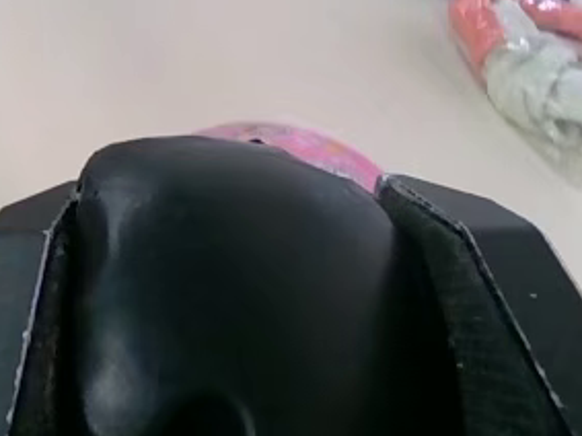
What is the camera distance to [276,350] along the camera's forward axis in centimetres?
7.1

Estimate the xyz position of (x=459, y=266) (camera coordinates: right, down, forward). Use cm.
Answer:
(1.5, 0.4, 7.8)

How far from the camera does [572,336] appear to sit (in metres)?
0.068

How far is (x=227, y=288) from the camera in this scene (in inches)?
2.86

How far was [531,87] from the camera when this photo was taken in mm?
696

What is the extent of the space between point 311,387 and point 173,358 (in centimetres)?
1.2

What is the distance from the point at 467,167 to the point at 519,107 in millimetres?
79

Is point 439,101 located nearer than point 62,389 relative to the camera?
No

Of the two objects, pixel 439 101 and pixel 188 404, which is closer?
pixel 188 404

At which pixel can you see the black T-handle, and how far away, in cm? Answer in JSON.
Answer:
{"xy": [239, 346], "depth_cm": 7.0}

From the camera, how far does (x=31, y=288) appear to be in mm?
67

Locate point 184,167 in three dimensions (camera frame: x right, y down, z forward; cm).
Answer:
(-1.1, -0.5, 8.3)

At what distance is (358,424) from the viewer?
7.2cm

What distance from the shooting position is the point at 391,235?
8.5cm

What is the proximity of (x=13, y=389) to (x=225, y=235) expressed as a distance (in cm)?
2.5

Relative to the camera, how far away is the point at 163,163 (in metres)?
0.083
